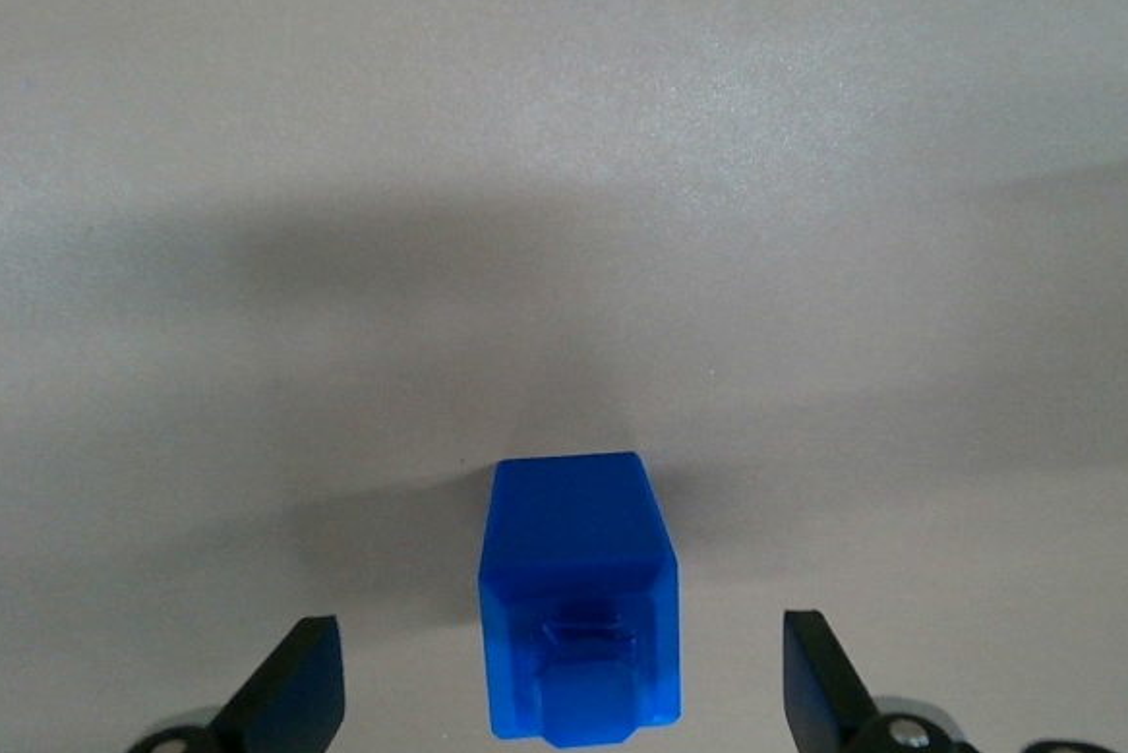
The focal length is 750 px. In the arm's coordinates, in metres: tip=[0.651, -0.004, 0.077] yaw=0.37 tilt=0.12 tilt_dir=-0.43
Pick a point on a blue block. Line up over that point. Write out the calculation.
Blue block: at (579, 558)
Spot straight below the gripper: (568, 569)
Error right in the picture ~ 0.002 m
Error up in the picture ~ 0.002 m
Picture right, in the arm's axes = (cos(yaw), sin(yaw)) = (cos(0.37), sin(0.37)) = (0.932, 0.362)
Picture up, in the arm's axes = (-sin(yaw), cos(yaw)) = (-0.362, 0.932)
Move = error right * picture right + error up * picture up = 0.002 * (0.932, 0.362) + 0.002 * (-0.362, 0.932) = (0.001, 0.003) m
New position = tip + move = (0.651, -0.004) + (0.001, 0.003) = (0.652, -0.001) m
Length of the move = sqrt(0.001**2 + 0.003**2) = 0.003 m
Lined up to begin with (within 0.02 m)? 0.003 < 0.02, so yes
